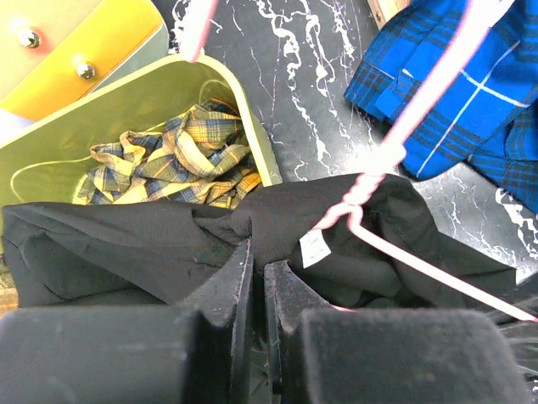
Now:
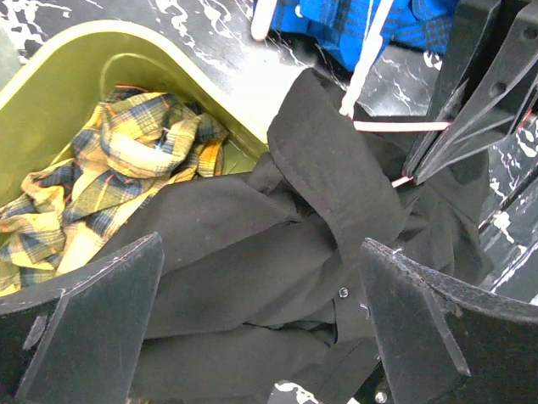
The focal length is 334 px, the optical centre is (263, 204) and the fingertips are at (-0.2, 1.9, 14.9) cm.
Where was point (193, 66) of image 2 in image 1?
[248, 113]
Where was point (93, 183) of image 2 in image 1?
[161, 158]
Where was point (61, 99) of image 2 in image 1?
[175, 90]
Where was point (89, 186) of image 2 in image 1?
[158, 158]
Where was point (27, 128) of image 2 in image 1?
[146, 98]
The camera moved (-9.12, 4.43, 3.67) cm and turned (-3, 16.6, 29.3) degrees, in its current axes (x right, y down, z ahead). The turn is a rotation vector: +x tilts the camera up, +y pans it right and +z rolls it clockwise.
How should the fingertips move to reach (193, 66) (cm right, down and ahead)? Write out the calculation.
Match in image 1: (248, 113)
Lens distortion: small
With the camera's turn undone = (248, 113) rotated by (3, -16.6, -29.3) degrees = (97, 133)
Parallax in x = 97 - 193 = -96 px
Pixels from centre = 97 - 263 = -166 px
Depth = (focal length * move right - pixels from centre * move ahead) / parallax = (334 * (-9.12) - (-166) * 3.67) / (-96) = (-3046.08 - (-609.22)) / (-96) = -2436.86 / (-96) = 25.4 cm
Right of the camera = (x - centre x) * depth / focal length = (193 - 263) * 25.4 / 334 = -5.3 cm
Down from the camera = (y - centre y) * depth / focal length = (66 - 204) * 25.4 / 334 = -10.5 cm
Offset = (right, down, depth) - fingertips = (-5.3, -10.5, 25.4) - (-0.2, 1.9, 14.9) = (-5.1, -12.4, 10.5) cm
Between the fingers? no
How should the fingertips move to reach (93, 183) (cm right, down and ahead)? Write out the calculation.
Match in image 1: (161, 158)
Lens distortion: small
With the camera's turn undone = (161, 158) rotated by (3, -16.6, -29.3) degrees = (28, 224)
Parallax in x = 28 - 93 = -65 px
Pixels from centre = 28 - 263 = -235 px
Depth = (focal length * move right - pixels from centre * move ahead) / parallax = (334 * (-9.12) - (-235) * 3.67) / (-65) = (-3046.08 - (-862.45)) / (-65) = -2183.63 / (-65) = 33.6 cm
Right of the camera = (x - centre x) * depth / focal length = (93 - 263) * 33.6 / 334 = -17.1 cm
Down from the camera = (y - centre y) * depth / focal length = (183 - 204) * 33.6 / 334 = -2.1 cm
Offset = (right, down, depth) - fingertips = (-17.1, -2.1, 33.6) - (-0.2, 1.9, 14.9) = (-16.9, -4.0, 18.7) cm
Between the fingers? no
